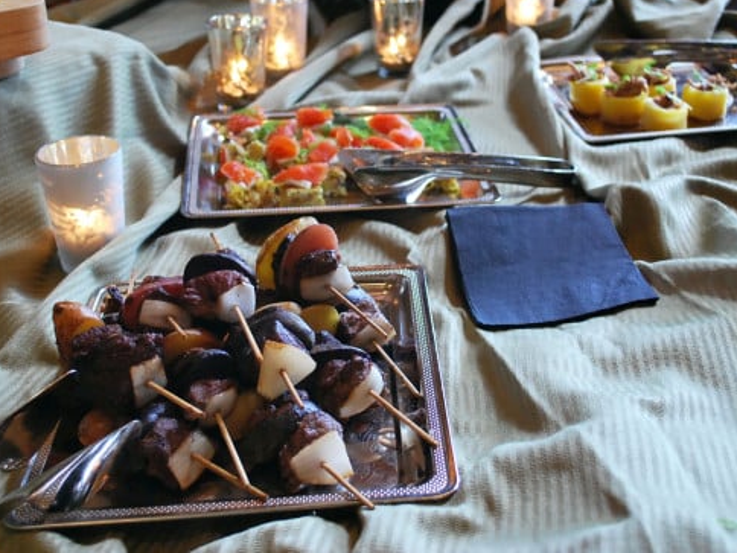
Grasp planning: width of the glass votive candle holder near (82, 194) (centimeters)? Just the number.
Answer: 5.5
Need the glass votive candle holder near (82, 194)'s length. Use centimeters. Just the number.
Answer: 8.5
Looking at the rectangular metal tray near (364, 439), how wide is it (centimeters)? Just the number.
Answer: 24.8
